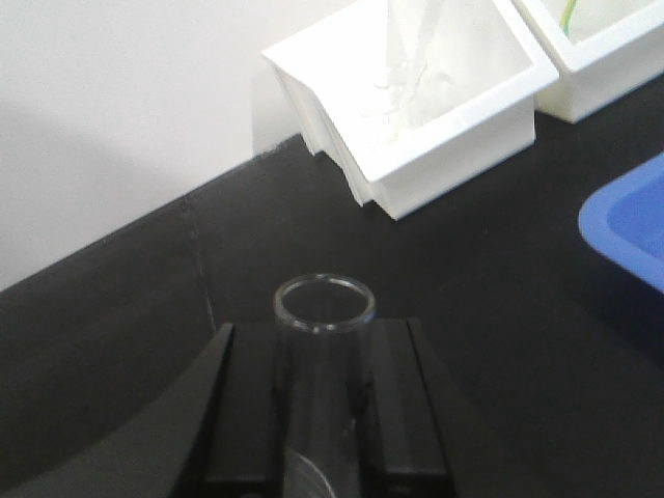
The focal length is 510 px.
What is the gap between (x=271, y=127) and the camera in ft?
2.006

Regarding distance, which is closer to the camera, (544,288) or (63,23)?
(544,288)

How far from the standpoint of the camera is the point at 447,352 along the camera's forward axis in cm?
28.5

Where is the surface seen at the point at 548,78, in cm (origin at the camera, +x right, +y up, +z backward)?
(15.7, 10.6, -35.7)

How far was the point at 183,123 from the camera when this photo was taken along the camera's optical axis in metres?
0.580

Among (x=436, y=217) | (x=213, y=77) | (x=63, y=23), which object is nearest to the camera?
(x=436, y=217)

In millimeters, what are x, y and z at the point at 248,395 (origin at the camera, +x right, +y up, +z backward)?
(-13, -28, -88)

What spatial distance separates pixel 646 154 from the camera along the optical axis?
0.345 metres

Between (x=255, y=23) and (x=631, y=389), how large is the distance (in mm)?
488

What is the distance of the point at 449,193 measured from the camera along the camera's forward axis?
40.0cm

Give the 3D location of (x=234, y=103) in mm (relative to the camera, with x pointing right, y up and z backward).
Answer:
(-100, 146, -587)

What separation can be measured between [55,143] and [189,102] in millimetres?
148

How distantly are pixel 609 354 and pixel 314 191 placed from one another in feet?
0.985

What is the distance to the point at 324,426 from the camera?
0.096 m

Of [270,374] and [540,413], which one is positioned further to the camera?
[540,413]

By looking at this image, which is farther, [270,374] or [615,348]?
[615,348]

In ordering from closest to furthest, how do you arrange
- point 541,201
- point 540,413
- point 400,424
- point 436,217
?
point 400,424
point 540,413
point 541,201
point 436,217

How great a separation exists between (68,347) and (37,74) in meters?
0.277

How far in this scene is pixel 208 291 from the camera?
43.1cm

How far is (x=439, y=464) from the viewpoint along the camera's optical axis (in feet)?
0.235

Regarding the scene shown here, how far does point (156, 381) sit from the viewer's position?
14.41 inches

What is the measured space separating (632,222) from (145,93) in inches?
18.69

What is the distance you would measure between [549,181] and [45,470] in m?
0.395
